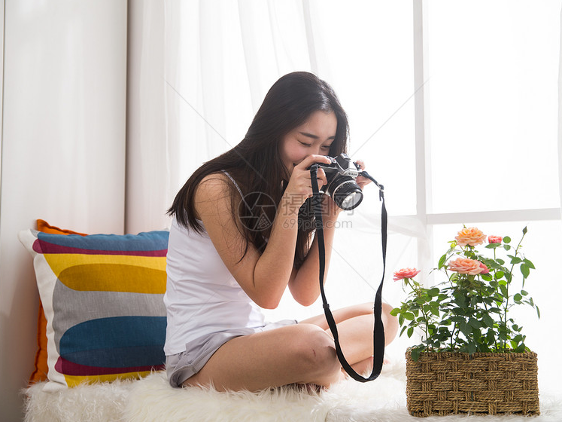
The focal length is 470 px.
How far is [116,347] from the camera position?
135cm

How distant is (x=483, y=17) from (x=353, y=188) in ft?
2.38

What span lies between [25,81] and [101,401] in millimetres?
1016

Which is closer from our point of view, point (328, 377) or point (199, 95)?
point (328, 377)

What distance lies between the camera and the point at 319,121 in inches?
48.1

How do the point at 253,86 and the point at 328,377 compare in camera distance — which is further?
the point at 253,86

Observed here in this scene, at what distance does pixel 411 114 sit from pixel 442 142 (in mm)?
125

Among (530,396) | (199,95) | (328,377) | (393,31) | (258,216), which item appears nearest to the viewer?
(530,396)

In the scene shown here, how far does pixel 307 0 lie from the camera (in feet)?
4.80

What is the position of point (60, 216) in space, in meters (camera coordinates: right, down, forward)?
(-0.76, 0.02, 1.63)

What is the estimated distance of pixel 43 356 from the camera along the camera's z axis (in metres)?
1.42

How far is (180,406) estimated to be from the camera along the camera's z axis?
3.19ft

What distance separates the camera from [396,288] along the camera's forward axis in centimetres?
138

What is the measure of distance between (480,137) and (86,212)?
1.37 meters

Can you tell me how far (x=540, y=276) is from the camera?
1.23m

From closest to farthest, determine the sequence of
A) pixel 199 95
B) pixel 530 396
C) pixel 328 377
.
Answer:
pixel 530 396, pixel 328 377, pixel 199 95

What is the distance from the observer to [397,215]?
1424mm

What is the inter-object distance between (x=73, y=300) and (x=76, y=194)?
18.5 inches

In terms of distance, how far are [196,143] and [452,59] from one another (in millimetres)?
925

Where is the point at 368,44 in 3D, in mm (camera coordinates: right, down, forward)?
(276, -526, 1466)

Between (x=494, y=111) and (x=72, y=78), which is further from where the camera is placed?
(x=72, y=78)

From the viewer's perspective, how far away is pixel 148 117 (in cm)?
185

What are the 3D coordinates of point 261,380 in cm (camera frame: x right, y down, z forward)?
(-4, 36, 100)
